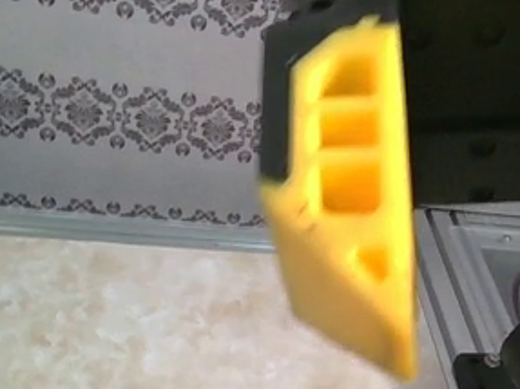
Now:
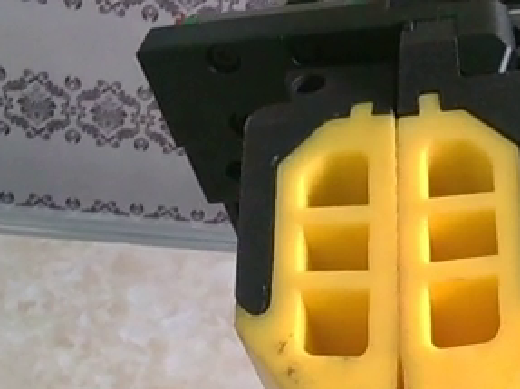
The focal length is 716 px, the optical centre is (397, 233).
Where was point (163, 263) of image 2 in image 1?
[141, 260]
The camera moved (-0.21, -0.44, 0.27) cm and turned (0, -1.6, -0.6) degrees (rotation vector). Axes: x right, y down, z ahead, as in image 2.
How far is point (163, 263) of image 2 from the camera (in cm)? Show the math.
Match in image 1: (141, 260)
Lens distortion: small
Without the rotation = (141, 260) rotated by (0, 1.6, 0.6) degrees = (163, 257)
Shift in y = 257 − 263 = -6 px, too small to triangulate
Depth ≈ 62.6 cm
